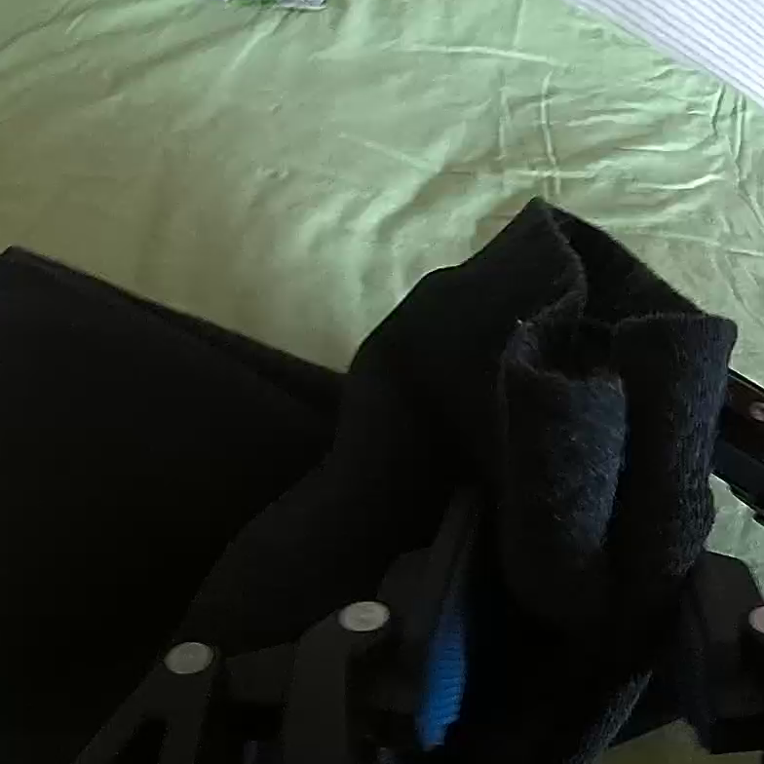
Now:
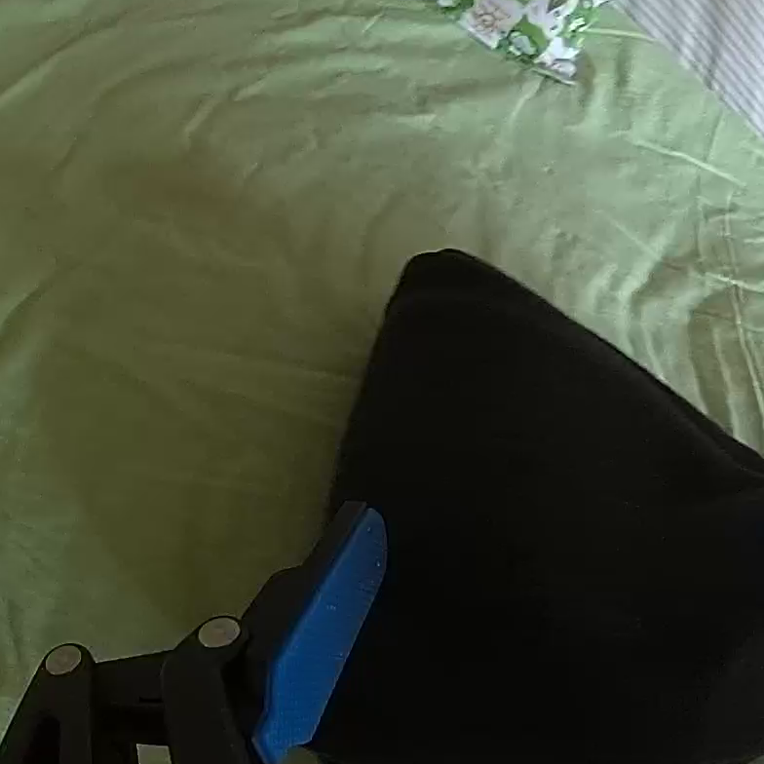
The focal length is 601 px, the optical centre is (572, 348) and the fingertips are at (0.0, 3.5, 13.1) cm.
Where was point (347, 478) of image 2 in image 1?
out of view
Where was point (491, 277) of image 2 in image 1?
[44, 273]
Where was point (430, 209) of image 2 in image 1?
[95, 196]
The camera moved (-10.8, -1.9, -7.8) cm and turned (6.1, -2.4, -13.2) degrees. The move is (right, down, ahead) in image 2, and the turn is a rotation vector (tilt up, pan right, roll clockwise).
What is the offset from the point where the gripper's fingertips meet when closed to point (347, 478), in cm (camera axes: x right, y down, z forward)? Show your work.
In image 1: out of view, so can't triangulate
Depth ≈ 14.5 cm
Right of the camera ≈ -5.8 cm
Down from the camera ≈ 3.4 cm
From the fingertips = (right, down, depth) - fingertips = (-5.8, 3.4, 14.5) - (0.0, 3.5, 13.1) = (-5.8, -0.1, 1.4) cm
Is that point where the fingertips would close? no
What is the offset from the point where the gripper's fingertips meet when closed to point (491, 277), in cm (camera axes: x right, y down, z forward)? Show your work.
In image 1: (44, 273)
Lens distortion: too large to triangulate
Depth ≈ 19.1 cm
Right of the camera = (x - centre x) × depth / focal length = (491 - 572) × 19.1 / 601 = -2.6 cm
Down from the camera = (y - centre y) × depth / focal length = (277 - 348) × 19.1 / 601 = -2.3 cm
From the fingertips = (right, down, depth) - fingertips = (-2.6, -2.3, 19.1) - (0.0, 3.5, 13.1) = (-2.6, -5.8, 6.0) cm
Is that point where the fingertips would close? no
